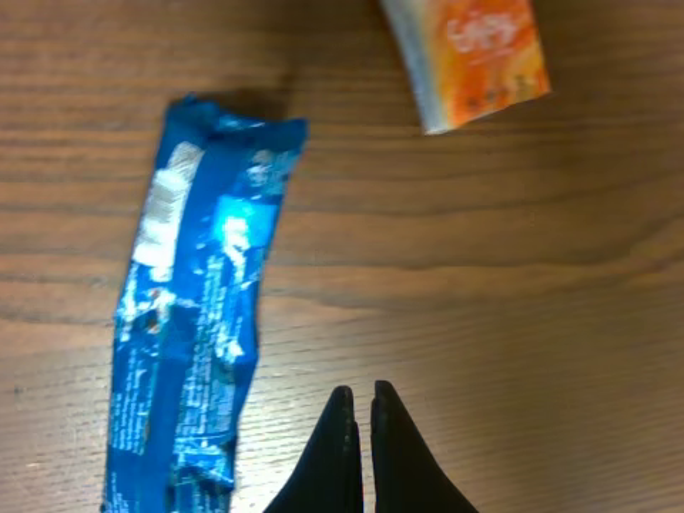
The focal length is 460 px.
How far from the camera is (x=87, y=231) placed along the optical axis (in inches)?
7.70

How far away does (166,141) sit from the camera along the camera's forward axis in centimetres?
17.7

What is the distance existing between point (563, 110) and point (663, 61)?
6.2 centimetres

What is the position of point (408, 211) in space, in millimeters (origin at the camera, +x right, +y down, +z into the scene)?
(32, -21, 220)

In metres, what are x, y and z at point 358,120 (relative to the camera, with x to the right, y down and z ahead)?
(0.008, -0.061, 0.208)

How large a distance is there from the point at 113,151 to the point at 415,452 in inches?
7.05

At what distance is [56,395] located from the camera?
0.205m

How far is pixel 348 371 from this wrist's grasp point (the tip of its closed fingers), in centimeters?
13.6

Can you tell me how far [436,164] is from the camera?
0.718 feet

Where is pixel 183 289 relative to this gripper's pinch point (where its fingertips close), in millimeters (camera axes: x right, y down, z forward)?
(-65, -21, 90)

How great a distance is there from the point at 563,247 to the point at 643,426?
129mm

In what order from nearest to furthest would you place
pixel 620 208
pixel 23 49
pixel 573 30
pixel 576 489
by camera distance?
pixel 23 49, pixel 573 30, pixel 620 208, pixel 576 489

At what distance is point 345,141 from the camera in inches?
8.22

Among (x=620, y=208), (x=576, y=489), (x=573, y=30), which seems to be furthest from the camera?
(x=576, y=489)

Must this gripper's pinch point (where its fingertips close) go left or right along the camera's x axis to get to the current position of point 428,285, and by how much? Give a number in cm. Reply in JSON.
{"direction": "right", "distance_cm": 4.1}

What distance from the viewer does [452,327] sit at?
0.236 m

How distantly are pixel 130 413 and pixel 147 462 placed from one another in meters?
0.023

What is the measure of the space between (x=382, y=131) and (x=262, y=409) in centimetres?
14.4

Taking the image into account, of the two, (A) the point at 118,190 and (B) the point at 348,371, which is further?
(B) the point at 348,371

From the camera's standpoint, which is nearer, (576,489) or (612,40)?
(612,40)

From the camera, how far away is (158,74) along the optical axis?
19.0 cm

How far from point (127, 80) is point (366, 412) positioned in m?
0.187

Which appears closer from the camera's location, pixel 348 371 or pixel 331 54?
pixel 331 54

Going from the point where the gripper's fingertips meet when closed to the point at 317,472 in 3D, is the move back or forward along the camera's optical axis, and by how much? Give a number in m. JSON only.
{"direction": "back", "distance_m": 0.034}

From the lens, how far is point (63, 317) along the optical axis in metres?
0.200

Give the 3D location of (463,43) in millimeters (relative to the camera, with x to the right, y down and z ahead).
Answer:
(47, -82, 176)

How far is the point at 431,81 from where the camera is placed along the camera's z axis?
182 millimetres
